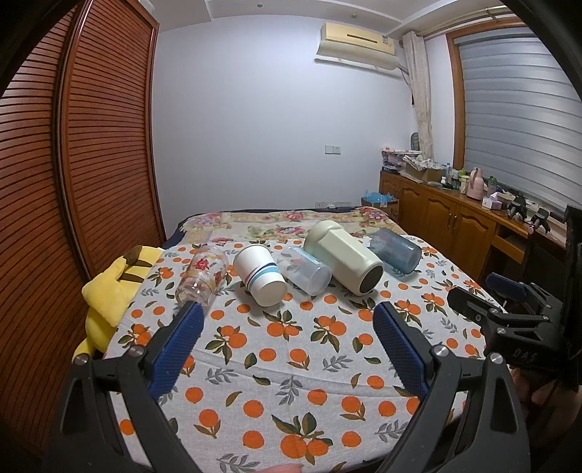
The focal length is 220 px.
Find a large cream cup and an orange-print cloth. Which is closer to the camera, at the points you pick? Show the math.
Large cream cup: pixel (344, 262), depth ≈ 34.4 cm
Orange-print cloth: pixel (291, 349), depth ≈ 25.7 cm
Compare the depths: 25.7 < 34.4
Answer: orange-print cloth
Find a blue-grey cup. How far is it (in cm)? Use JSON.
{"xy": [395, 251], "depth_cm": 40.7}
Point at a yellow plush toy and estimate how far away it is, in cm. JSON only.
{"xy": [109, 287], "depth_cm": 42.1}
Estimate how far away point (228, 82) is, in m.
1.720
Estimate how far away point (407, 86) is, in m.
1.907
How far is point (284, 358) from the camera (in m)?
0.244
